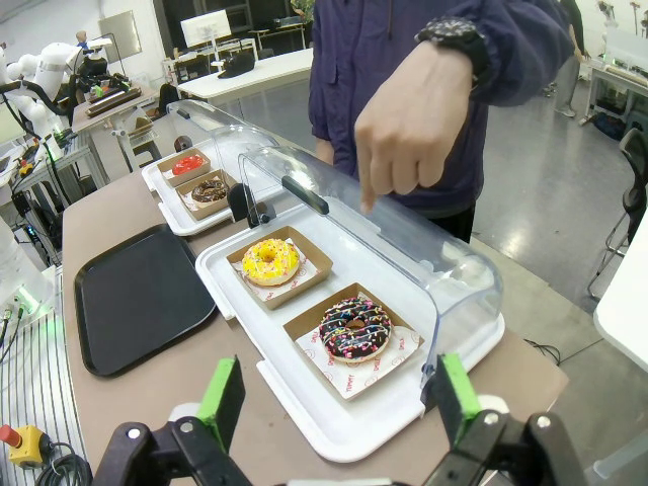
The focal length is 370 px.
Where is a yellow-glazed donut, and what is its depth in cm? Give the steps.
Location: (270, 262)
Endpoints: (242, 262), (298, 262)
Span in the image = 298 − 242 = 56 px
Physical span ≈ 9.2 cm
Depth = focal length × physical span / span in the image = 370 × 9.2 / 56 = 60.8 cm
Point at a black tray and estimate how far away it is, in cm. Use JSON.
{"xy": [140, 294], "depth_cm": 62.6}
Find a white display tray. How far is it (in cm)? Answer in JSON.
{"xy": [345, 430], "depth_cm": 37.4}
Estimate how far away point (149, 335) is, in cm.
54.4
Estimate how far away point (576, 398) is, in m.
0.993
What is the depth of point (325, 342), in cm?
44.9
